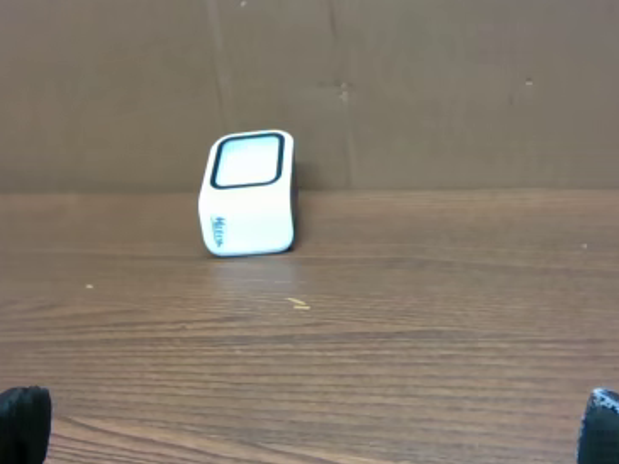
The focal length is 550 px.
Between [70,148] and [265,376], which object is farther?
[70,148]

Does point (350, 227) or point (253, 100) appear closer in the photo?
point (350, 227)

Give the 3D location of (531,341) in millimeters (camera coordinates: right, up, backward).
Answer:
(152, -75, -377)

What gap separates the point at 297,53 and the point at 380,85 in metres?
0.10

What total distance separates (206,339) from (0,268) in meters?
0.30

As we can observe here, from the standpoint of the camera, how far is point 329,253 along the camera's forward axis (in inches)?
20.72

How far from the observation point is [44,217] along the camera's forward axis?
2.314ft

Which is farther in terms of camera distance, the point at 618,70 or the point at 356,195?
the point at 356,195

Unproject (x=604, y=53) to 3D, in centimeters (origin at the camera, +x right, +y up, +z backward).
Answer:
(28.1, 17.1, -51.6)

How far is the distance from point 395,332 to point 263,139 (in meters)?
0.27

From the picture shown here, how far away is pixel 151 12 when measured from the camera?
63.6 cm

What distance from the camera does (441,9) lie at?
1.774ft

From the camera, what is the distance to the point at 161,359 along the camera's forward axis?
1.353 feet

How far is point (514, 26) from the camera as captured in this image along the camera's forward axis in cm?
52.9

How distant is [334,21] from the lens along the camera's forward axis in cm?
57.6

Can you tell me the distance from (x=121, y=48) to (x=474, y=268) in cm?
49.4

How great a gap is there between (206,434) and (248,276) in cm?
18.5

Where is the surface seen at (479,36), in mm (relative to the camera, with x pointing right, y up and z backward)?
(169, 196, -542)

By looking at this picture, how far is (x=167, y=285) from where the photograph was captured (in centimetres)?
51.0

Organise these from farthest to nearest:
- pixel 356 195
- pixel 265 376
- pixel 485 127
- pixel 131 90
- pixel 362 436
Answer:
pixel 131 90 > pixel 356 195 > pixel 485 127 > pixel 265 376 > pixel 362 436

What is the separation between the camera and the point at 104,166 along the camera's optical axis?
762 millimetres

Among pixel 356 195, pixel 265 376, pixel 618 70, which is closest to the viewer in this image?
pixel 265 376

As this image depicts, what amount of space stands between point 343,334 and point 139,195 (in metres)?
0.42
